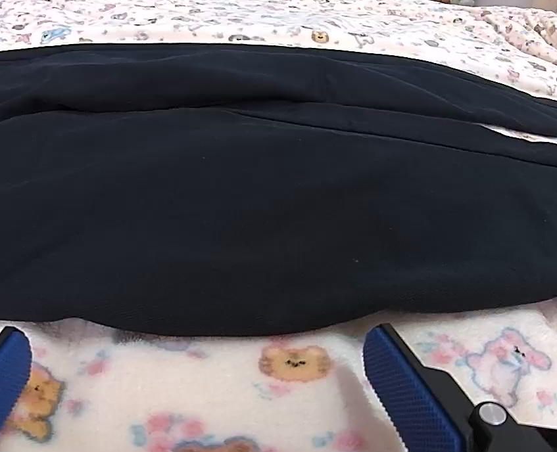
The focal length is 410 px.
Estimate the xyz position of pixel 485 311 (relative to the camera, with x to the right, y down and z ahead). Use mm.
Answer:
(89, 35, 153)

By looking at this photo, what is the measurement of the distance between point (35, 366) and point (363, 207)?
16.0 cm

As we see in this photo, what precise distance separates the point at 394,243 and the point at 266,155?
87mm

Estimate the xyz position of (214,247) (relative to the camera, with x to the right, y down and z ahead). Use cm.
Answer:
(-2.5, 0.9, 16.1)

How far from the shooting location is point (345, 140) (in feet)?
0.828

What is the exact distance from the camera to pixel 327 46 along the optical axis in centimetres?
50.2

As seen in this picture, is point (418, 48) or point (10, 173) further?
point (418, 48)

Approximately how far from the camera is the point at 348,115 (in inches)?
11.44

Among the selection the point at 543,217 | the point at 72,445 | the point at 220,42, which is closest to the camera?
the point at 72,445

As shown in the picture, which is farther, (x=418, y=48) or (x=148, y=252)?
(x=418, y=48)

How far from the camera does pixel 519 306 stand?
0.157m

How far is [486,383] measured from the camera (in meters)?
0.122

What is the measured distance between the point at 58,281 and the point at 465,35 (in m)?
0.971

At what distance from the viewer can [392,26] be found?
73.3cm

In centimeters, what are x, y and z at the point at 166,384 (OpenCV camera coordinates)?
(-3.2, 4.7, 11.0)

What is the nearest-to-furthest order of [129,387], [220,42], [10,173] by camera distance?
[129,387]
[10,173]
[220,42]

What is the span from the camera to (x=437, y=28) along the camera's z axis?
79.8cm

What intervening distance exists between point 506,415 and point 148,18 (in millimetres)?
760

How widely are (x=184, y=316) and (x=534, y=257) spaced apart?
0.176m

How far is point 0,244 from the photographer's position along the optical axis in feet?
0.462

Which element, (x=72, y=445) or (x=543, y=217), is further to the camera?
(x=543, y=217)

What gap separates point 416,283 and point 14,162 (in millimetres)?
210

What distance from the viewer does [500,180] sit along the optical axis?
0.807ft
